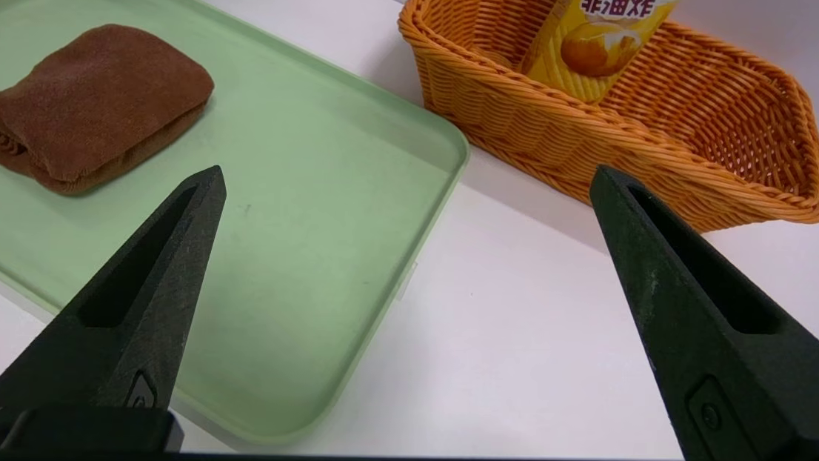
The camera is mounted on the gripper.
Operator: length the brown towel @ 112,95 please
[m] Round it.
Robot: Around 0.13 meters long.
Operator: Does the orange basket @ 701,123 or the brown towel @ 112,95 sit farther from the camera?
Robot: The orange basket.
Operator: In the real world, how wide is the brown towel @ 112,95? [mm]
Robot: I'd say 84 millimeters.
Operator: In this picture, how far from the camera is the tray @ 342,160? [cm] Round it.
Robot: It's roughly 35 centimeters from the lens.
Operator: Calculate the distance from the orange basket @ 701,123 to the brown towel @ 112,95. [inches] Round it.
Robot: About 18 inches, straight-line.
